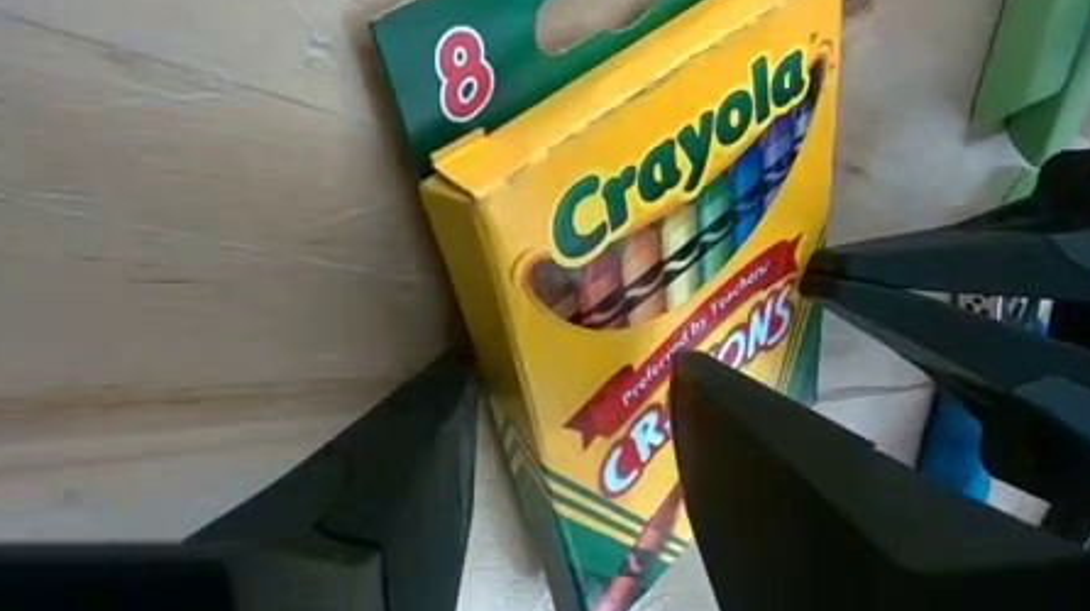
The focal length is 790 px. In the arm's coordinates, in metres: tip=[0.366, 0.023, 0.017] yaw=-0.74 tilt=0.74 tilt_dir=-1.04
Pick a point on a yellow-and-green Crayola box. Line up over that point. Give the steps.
Yellow-and-green Crayola box: pixel (626, 211)
Where the gripper would land: (573, 380)
Offset right in the image: about 0.007 m
Offset up in the image: about 0.024 m
Image right, in the arm's axes = (cos(yaw), sin(yaw)) = (cos(-0.74), sin(-0.74)) = (0.738, -0.674)
Image up, in the arm's axes = (-sin(yaw), cos(yaw)) = (0.674, 0.738)
Move = offset right * image right + offset up * image up = 0.007 * (0.738, -0.674) + 0.024 * (0.674, 0.738) = (0.021, 0.013) m
Goal = tip + move = (0.366, 0.023) + (0.021, 0.013) = (0.387, 0.036) m
Distance to move = sqrt(0.021^2 + 0.013^2) = 0.025 m
Lined up to begin with (within 0.02 m)? 0.025 >= 0.02, so no
